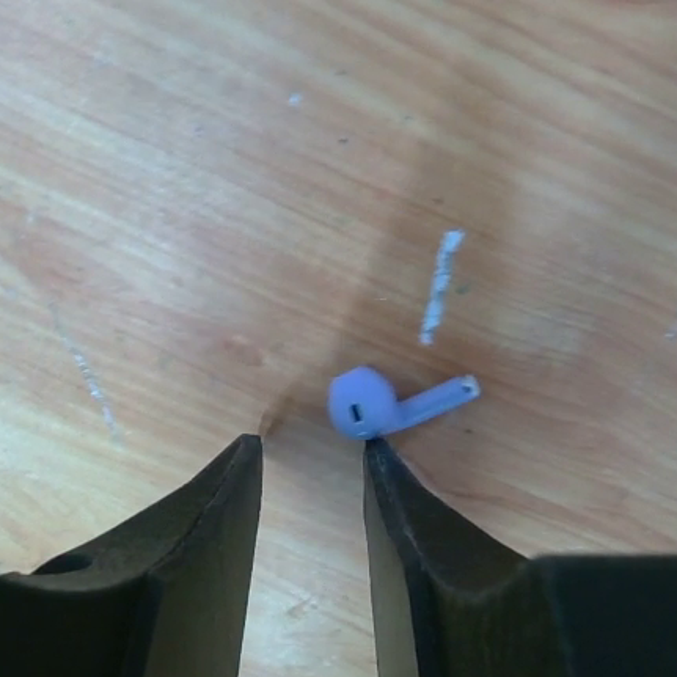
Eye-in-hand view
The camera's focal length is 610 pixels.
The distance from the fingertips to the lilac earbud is 19 mm.
